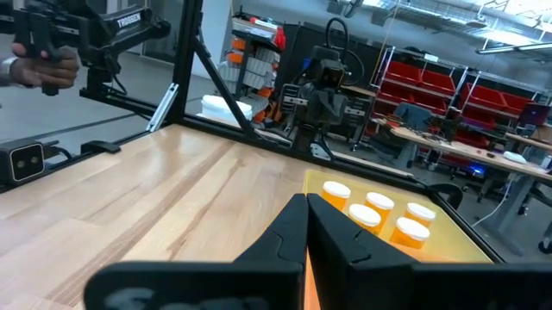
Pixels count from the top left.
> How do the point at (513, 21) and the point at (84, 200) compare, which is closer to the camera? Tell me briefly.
The point at (84, 200) is closer to the camera.
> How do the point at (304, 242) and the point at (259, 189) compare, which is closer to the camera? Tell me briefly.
The point at (304, 242) is closer to the camera.
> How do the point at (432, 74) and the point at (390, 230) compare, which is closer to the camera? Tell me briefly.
The point at (390, 230) is closer to the camera.
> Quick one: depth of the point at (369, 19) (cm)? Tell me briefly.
Roughly 450.0 cm.
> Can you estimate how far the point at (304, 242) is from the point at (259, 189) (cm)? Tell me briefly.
Around 47.2 cm.
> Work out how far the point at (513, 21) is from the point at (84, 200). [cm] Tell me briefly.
Best guess: 550.5 cm.
